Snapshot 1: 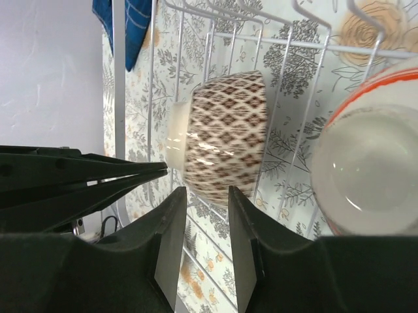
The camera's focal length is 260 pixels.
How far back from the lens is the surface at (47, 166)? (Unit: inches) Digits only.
6.6

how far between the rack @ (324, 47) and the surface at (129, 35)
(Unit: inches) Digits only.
13.5

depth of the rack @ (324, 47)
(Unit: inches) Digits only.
7.6

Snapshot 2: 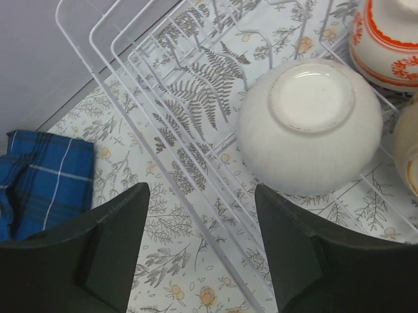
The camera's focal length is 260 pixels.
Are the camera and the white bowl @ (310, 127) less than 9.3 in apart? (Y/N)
Y.

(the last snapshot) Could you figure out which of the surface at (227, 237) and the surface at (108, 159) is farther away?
surface at (108, 159)

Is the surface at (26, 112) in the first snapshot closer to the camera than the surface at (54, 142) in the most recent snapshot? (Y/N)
N.

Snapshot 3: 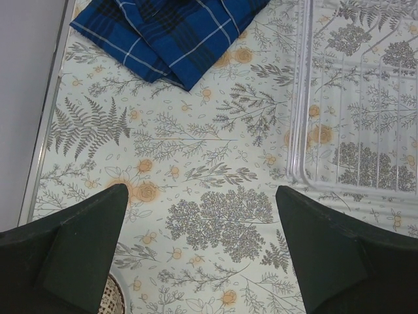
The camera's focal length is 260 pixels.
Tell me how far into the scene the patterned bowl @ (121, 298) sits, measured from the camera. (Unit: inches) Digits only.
11.3

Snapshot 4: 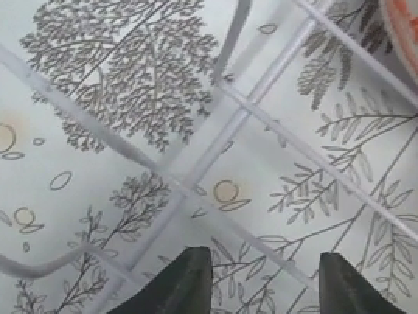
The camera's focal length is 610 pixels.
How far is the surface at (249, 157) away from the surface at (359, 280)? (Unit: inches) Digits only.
3.3

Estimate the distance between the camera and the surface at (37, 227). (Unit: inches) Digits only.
7.9

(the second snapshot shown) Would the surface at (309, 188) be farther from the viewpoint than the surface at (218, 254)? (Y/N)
N.

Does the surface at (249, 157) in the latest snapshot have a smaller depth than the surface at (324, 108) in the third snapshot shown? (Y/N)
Y.

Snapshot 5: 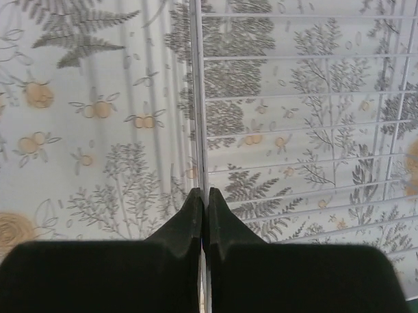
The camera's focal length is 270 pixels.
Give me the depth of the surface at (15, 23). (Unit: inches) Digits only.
7.1

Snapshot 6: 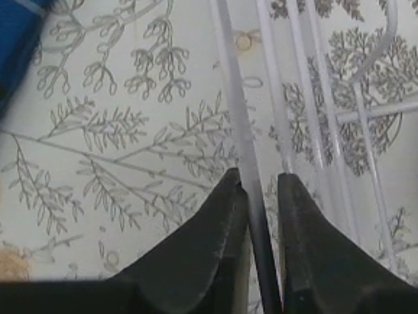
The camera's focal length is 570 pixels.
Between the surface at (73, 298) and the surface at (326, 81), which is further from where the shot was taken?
surface at (326, 81)

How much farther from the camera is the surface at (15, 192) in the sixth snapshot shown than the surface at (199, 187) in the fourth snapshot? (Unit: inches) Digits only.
3.2

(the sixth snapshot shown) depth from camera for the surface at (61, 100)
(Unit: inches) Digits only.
10.7

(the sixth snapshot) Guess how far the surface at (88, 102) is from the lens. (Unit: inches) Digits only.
10.5

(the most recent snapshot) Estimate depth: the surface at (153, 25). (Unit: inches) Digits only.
10.1

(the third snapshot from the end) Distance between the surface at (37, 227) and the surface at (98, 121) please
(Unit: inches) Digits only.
1.5

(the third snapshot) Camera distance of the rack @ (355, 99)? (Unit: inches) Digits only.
16.0

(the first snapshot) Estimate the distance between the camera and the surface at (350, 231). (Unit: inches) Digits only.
4.0

